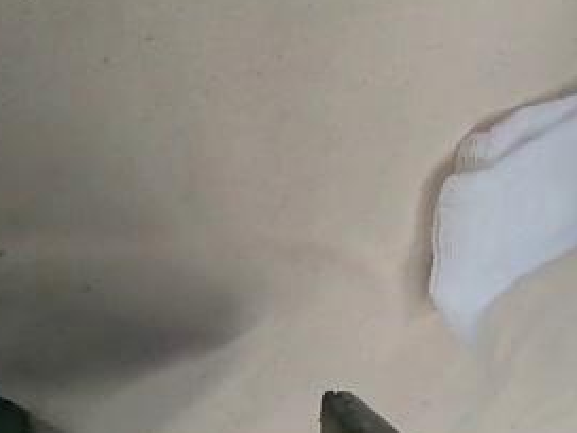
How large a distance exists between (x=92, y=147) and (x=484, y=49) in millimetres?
79

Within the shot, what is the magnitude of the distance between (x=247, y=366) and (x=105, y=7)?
0.090 metres

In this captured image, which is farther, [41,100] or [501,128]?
[501,128]

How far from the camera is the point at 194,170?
13.5 centimetres

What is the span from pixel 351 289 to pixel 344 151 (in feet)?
0.130

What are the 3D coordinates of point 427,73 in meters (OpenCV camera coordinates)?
(0.025, -0.026, 0.155)

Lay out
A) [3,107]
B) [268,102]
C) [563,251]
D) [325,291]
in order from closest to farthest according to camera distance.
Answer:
[3,107] < [268,102] < [325,291] < [563,251]

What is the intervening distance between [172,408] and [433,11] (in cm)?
9.2

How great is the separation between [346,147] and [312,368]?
0.201 feet

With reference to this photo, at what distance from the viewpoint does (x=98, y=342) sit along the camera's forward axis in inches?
5.72

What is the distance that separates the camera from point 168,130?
0.127m

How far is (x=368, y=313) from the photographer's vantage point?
19.1 centimetres

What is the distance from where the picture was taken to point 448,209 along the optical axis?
184mm

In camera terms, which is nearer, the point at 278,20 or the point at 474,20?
the point at 278,20

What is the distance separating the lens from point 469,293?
21.2cm

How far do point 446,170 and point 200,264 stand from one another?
59 millimetres

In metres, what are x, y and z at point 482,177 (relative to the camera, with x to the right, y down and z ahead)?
(0.042, -0.008, 0.184)

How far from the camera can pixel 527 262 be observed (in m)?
0.220

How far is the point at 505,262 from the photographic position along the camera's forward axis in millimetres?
213

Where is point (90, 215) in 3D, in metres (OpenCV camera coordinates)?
(-0.031, 0.000, 0.128)

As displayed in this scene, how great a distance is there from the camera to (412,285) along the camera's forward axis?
0.642 feet

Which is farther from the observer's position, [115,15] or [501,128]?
[501,128]

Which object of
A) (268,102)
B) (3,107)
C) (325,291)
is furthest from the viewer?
(325,291)
